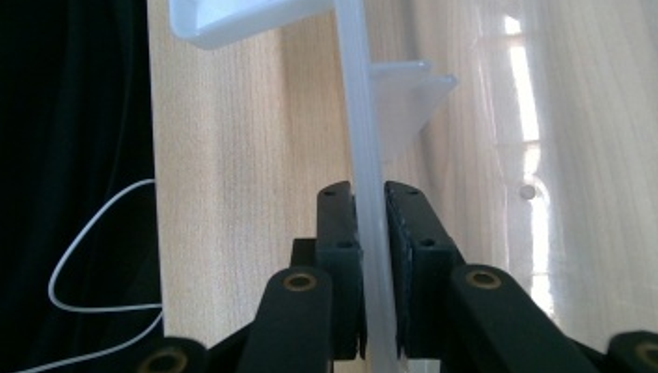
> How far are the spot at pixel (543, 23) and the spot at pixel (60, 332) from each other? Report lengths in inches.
I'd say 10 inches.
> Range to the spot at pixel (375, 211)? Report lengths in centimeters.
7 centimeters from the camera.
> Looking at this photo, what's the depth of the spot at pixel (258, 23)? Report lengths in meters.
The camera is 0.10 meters from the spot at pixel (258, 23).
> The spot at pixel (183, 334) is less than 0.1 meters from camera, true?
Nope.
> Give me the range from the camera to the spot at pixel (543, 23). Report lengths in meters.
Maybe 0.18 meters.
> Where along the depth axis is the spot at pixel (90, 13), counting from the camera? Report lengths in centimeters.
Maybe 20 centimeters.
